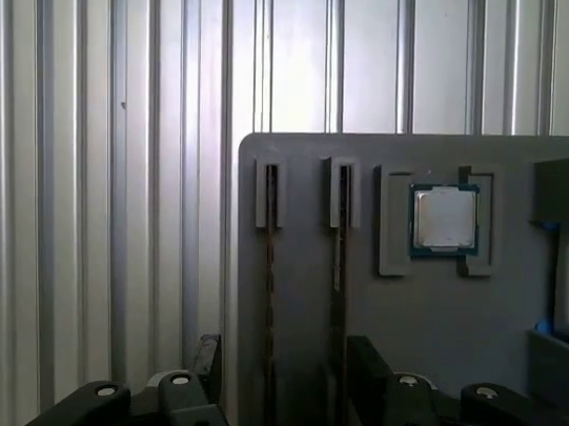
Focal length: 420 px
true width of the square processor - 0.03 metres
the square processor camera distance - 0.21 metres
